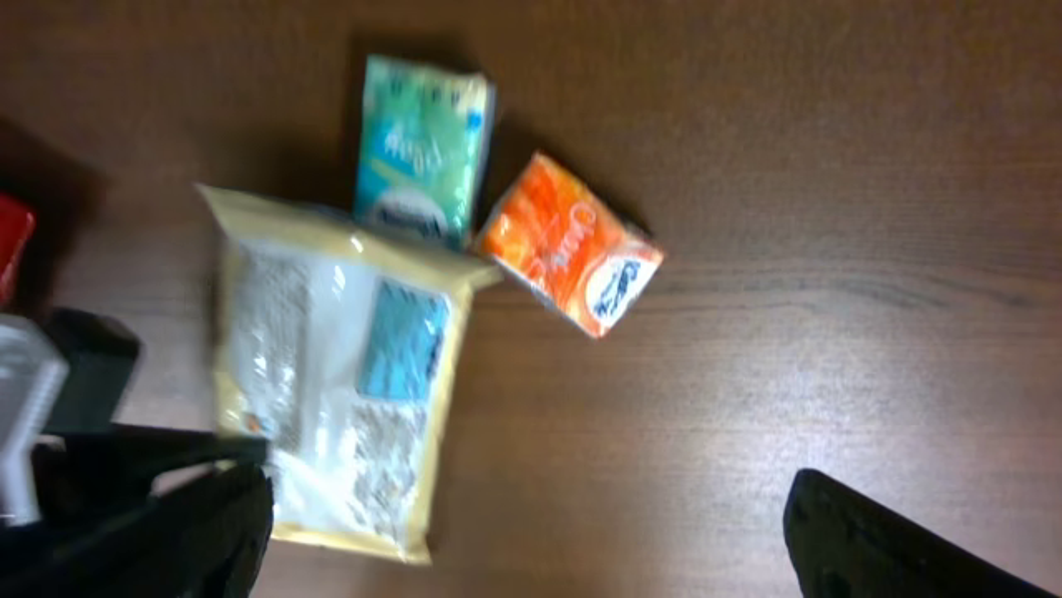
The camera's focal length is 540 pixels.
- What's the minimum gripper opening that fits around the green packet @ 425,105, in mm?
= 55
- How far back from the lens is the yellow packet @ 344,299, in mm?
= 250
- How far away from the viewer does the green packet @ 425,105 sit, in mm?
= 228
